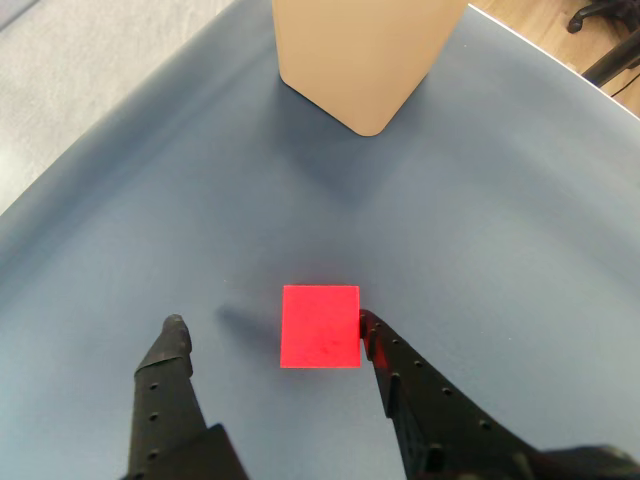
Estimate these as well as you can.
Prompt: I'd like the distance from the camera to point (335, 417).
(1) 13.4 centimeters
(2) 6.2 centimeters
Response: (1) 13.4 centimeters

Prompt: How far from point (330, 461) is point (30, 387)?
(1) 52.9 centimeters
(2) 16.6 centimeters
(3) 24.5 centimeters
(4) 36.0 centimeters
Response: (2) 16.6 centimeters

Prompt: Find the depth of point (30, 387).
(1) 6.1 centimeters
(2) 12.8 centimeters
(3) 2.9 centimeters
(4) 1.4 centimeters
Response: (2) 12.8 centimeters

Prompt: Estimate the distance between the camera and point (346, 456).
(1) 18.7 centimeters
(2) 13.3 centimeters
Response: (2) 13.3 centimeters

Prompt: Work out how far point (330, 461) is from the camera's viewpoint.
(1) 7.6 centimeters
(2) 13.2 centimeters
(3) 23.0 centimeters
Response: (2) 13.2 centimeters

